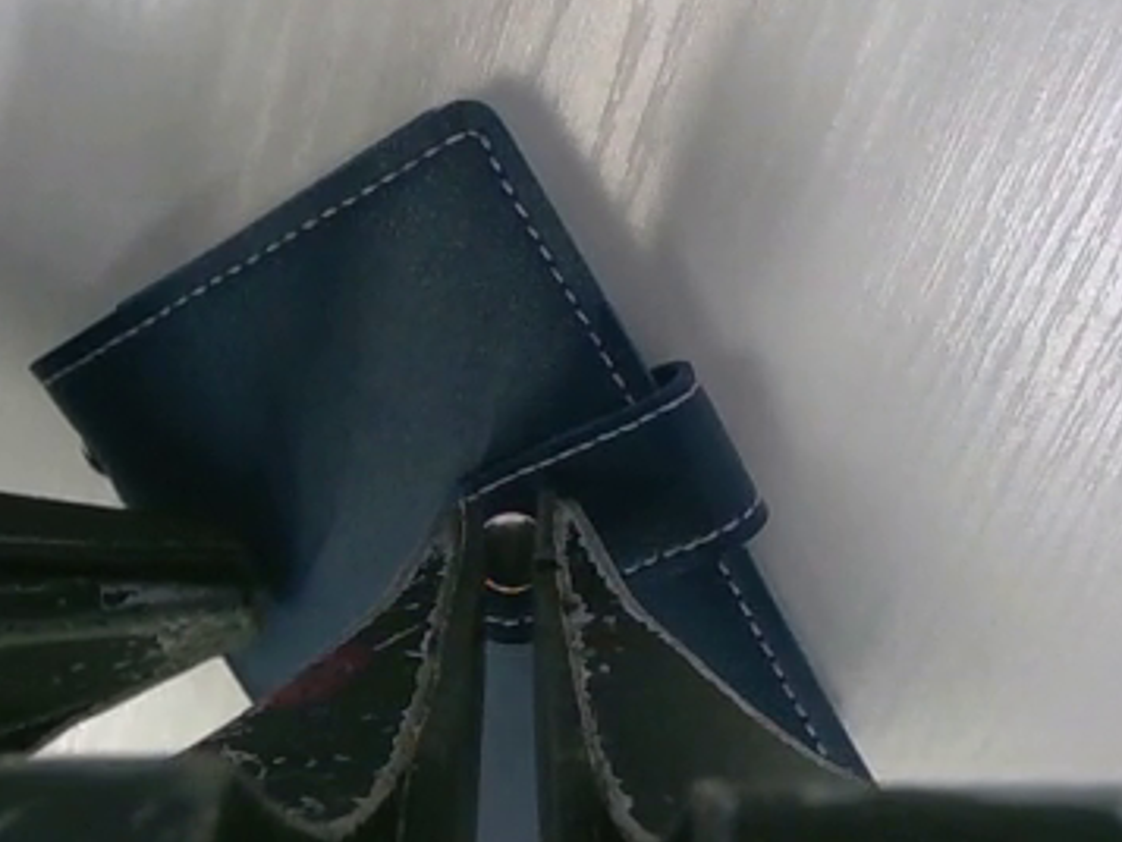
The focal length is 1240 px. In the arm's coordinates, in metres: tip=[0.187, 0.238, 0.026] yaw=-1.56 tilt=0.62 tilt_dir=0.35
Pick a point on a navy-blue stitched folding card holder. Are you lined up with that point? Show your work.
Navy-blue stitched folding card holder: at (400, 350)
Spot straight below the gripper: (544, 476)
Error right in the image: about -0.016 m
Error up in the image: about 0.019 m
Image right, in the arm's axes = (cos(yaw), sin(yaw)) = (cos(-1.56), sin(-1.56)) = (0.011, -1.000)
Image up, in the arm's axes = (-sin(yaw), cos(yaw)) = (1.000, 0.011)
Move = error right * image right + error up * image up = -0.016 * (0.011, -1.000) + 0.019 * (1.000, 0.011) = (0.019, 0.016) m
Target = tip + move = (0.187, 0.238) + (0.019, 0.016) = (0.206, 0.254) m
Length of the move = sqrt(0.019^2 + 0.016^2) = 0.025 m
Lined up (within 0.02 m)? 0.025 >= 0.02, so no
